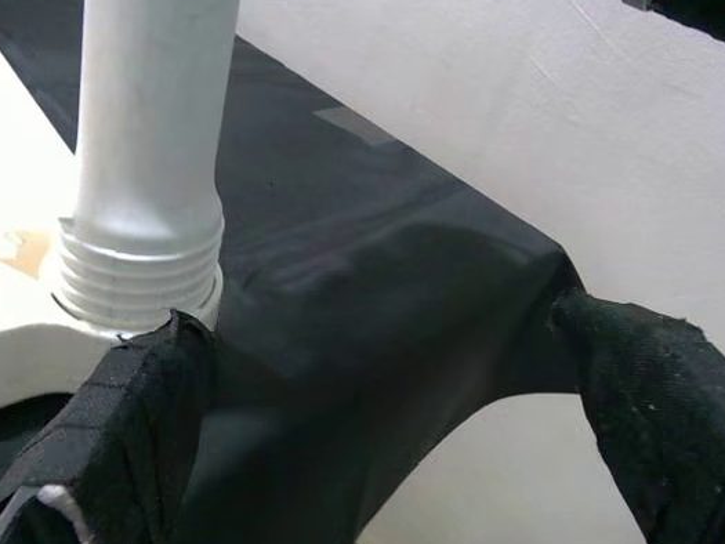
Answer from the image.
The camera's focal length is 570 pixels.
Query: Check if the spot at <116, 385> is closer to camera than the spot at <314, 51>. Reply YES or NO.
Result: YES
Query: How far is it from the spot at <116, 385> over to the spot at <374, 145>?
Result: 35 centimetres
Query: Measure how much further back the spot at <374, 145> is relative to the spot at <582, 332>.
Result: 31 centimetres
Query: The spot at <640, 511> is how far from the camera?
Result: 8 centimetres
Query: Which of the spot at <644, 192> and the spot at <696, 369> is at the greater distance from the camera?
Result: the spot at <644, 192>
